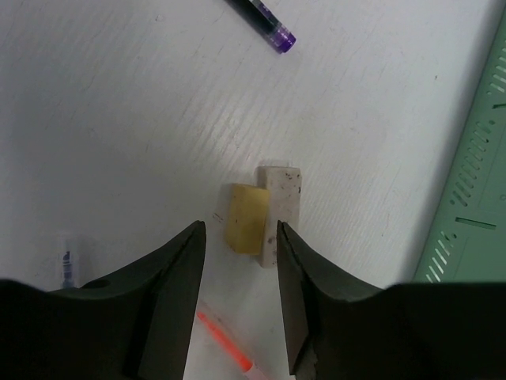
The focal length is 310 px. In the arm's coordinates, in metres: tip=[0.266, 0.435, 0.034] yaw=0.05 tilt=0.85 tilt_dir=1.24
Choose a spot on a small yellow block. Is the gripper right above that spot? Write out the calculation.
Small yellow block: pixel (250, 199)
Where the gripper would land: (237, 227)
Gap right in the picture ~ 0.006 m
Gap up in the picture ~ 0.015 m
Picture right, in the arm's axes = (cos(yaw), sin(yaw)) = (cos(0.05), sin(0.05)) = (0.999, 0.050)
Picture up, in the arm's axes = (-sin(yaw), cos(yaw)) = (-0.050, 0.999)
Move = gap right * picture right + gap up * picture up = 0.006 * (0.999, 0.050) + 0.015 * (-0.050, 0.999) = (0.005, 0.015) m
Goal = tip + move = (0.266, 0.435) + (0.005, 0.015) = (0.271, 0.450) m
Length of the move = sqrt(0.005**2 + 0.015**2) = 0.016 m
Lined up (within 0.02 m)? 0.016 < 0.02, so yes
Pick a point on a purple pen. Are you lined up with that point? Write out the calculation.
Purple pen: pixel (258, 15)
Where the gripper would land: (237, 227)
Gap right in the picture ~ 0.014 m
Gap up in the picture ~ 0.105 m
Picture right, in the arm's axes = (cos(yaw), sin(yaw)) = (cos(0.05), sin(0.05)) = (0.999, 0.050)
Picture up, in the arm's axes = (-sin(yaw), cos(yaw)) = (-0.050, 0.999)
Move = gap right * picture right + gap up * picture up = 0.014 * (0.999, 0.050) + 0.105 * (-0.050, 0.999) = (0.009, 0.106) m
Goal = tip + move = (0.266, 0.435) + (0.009, 0.106) = (0.275, 0.541) m
Length of the move = sqrt(0.009**2 + 0.106**2) = 0.106 m
Lined up (within 0.02 m)? 0.106 >= 0.02, so no
